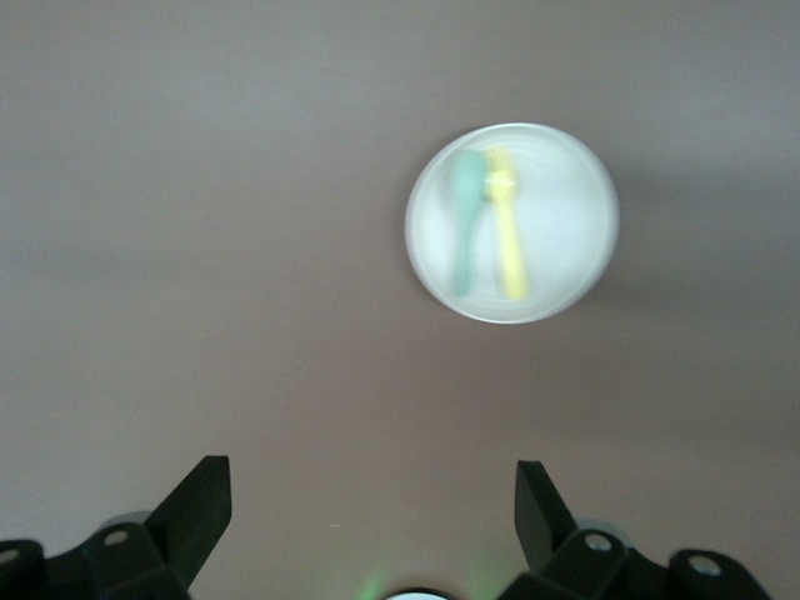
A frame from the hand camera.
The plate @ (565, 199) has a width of 215 millimeters.
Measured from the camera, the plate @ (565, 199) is 482 millimeters away.
